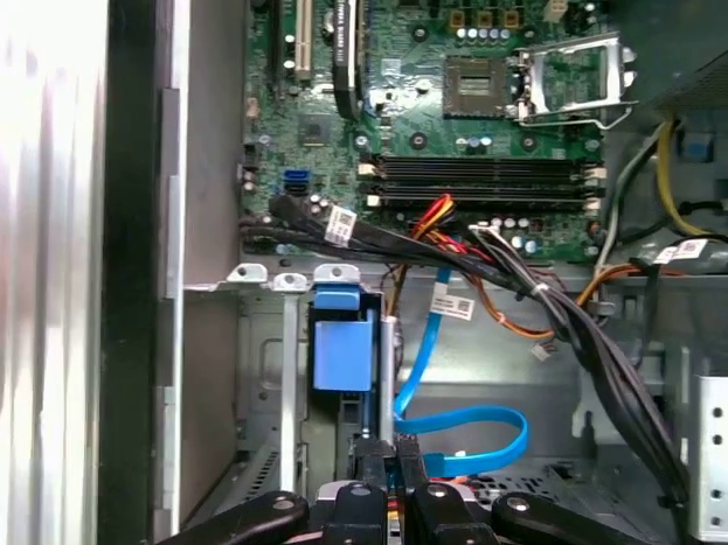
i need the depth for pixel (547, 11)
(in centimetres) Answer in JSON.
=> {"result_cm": 31.2}
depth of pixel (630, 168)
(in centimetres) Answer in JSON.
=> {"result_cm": 30.9}
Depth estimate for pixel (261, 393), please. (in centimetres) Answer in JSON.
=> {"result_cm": 32.8}
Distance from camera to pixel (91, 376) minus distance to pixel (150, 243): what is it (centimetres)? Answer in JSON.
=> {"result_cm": 17.3}
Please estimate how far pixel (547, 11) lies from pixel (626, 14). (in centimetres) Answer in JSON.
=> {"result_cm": 4.9}
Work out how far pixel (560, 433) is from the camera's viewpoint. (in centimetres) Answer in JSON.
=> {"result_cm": 33.0}
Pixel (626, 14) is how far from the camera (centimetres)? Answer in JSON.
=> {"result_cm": 29.9}
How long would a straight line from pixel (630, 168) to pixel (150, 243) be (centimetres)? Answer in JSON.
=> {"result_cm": 29.9}
